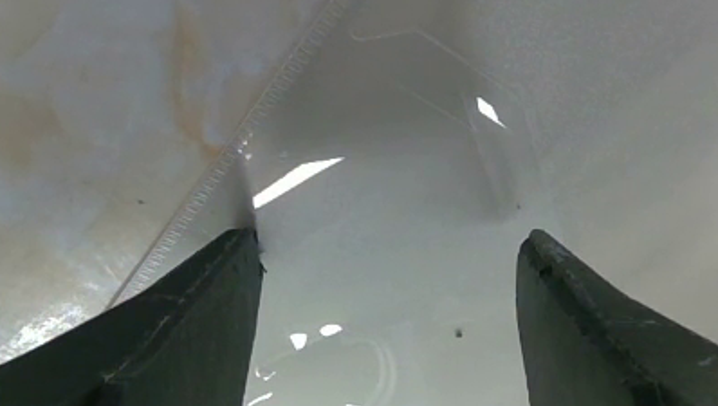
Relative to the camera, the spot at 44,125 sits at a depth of 5 in.
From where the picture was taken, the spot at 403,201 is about 6 in away.
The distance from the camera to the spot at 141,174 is 6 in.
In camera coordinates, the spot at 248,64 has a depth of 5 in.
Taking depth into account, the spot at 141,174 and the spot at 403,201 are 2 in apart.
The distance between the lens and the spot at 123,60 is 5 in.
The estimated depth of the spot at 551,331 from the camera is 5 in.
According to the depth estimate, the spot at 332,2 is 5 in from the camera.
